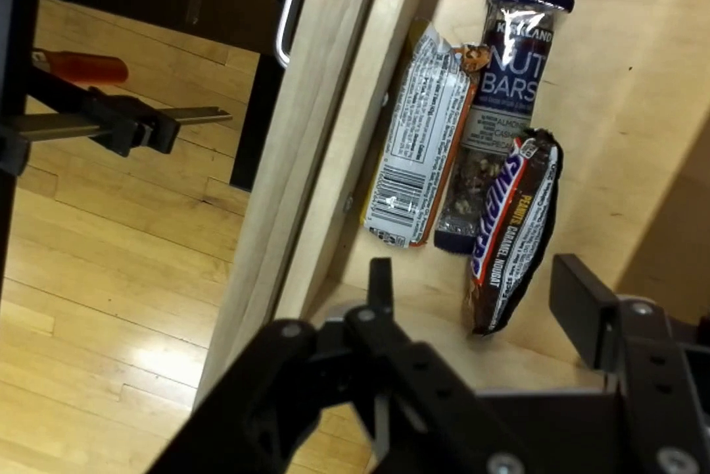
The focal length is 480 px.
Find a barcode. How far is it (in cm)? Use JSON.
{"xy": [400, 185], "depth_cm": 27.3}
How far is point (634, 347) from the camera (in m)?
0.10
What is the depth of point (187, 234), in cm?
107.9
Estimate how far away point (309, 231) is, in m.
0.21
